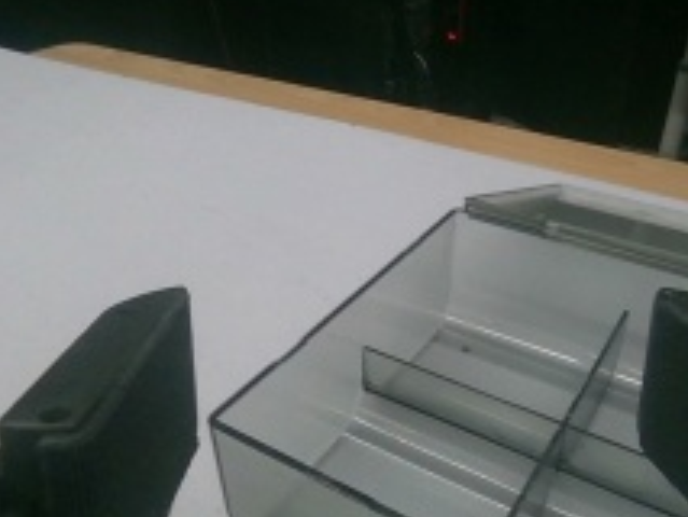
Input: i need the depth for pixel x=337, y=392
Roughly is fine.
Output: Approx. 20 centimetres.
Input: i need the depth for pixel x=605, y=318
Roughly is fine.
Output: Approx. 22 centimetres.
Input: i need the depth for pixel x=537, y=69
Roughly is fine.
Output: Approx. 203 centimetres.
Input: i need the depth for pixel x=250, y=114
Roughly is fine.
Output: Approx. 46 centimetres.
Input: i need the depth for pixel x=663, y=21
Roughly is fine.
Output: Approx. 173 centimetres.
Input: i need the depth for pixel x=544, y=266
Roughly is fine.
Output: Approx. 23 centimetres.
